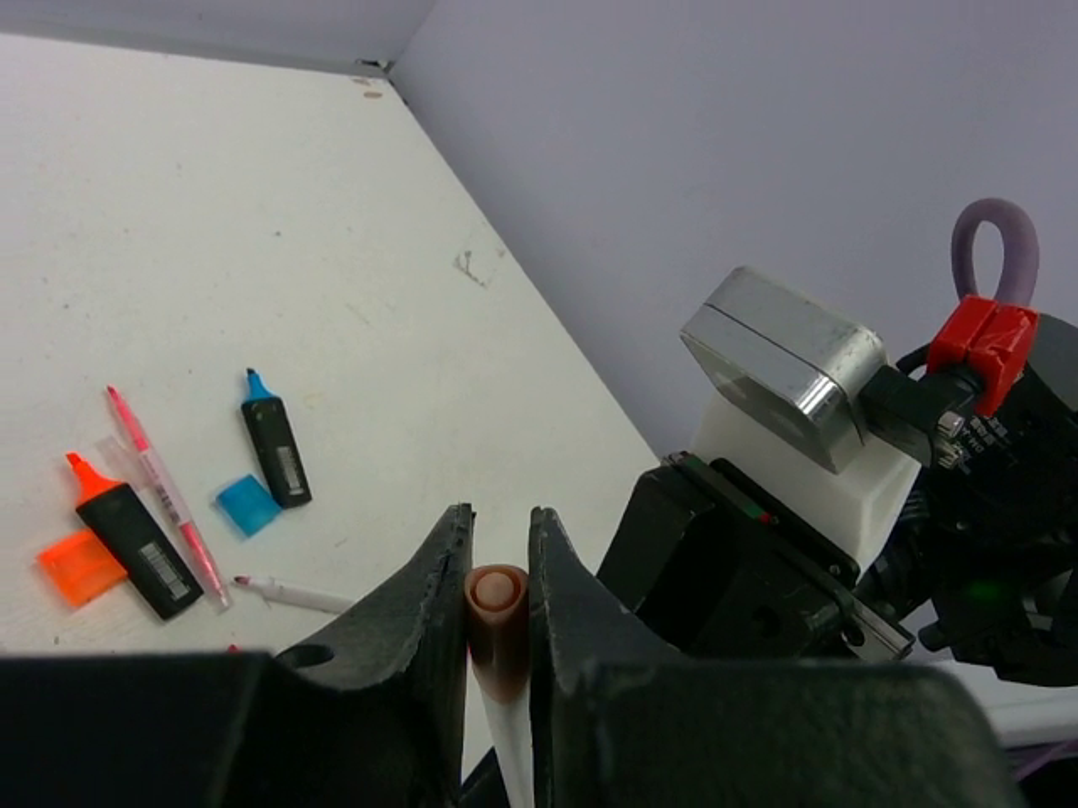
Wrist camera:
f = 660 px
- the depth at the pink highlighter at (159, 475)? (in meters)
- 0.367 m.
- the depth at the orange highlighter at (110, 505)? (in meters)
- 0.335 m.
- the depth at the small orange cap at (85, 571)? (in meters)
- 0.319 m.
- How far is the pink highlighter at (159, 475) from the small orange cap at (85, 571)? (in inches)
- Roughly 2.6 in in a straight line.
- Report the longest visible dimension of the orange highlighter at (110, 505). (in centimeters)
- Looks like 10.1 cm.
